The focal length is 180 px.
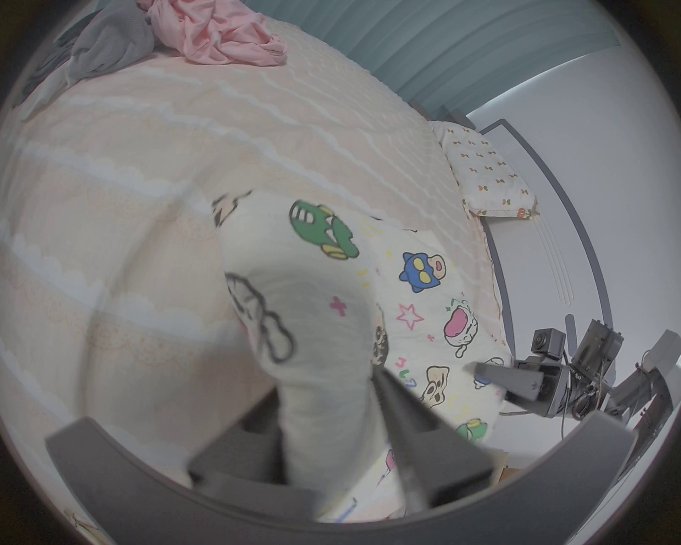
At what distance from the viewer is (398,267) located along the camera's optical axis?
16.4cm

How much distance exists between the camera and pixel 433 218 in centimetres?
32.5

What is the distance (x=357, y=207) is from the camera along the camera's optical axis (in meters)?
0.195

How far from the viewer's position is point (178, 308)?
73 mm

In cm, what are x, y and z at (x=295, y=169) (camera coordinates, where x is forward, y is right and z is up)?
(15.9, -4.2, 9.9)

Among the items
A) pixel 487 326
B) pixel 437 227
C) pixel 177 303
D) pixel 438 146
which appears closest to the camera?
pixel 177 303

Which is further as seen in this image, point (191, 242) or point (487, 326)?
point (487, 326)

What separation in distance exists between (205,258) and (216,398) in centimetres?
7.7

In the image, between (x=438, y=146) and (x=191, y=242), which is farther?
(x=438, y=146)

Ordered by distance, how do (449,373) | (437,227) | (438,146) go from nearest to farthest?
(449,373) < (437,227) < (438,146)

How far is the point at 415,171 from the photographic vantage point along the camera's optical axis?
13.94 inches

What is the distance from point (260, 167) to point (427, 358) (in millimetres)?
248

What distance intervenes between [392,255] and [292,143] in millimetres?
155

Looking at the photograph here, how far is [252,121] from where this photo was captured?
14.4 cm

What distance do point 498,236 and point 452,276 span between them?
77.7 cm

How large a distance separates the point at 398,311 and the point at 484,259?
1.962 ft

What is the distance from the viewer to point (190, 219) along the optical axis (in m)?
0.089

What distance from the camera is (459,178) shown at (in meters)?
0.615

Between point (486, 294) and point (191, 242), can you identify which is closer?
point (191, 242)

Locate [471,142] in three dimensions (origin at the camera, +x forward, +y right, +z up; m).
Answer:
(0.692, 0.682, 0.668)

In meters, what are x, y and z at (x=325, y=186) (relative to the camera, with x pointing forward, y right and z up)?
(0.176, -0.014, 0.087)

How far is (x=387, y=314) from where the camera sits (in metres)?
0.161

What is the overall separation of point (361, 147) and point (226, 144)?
0.196 m
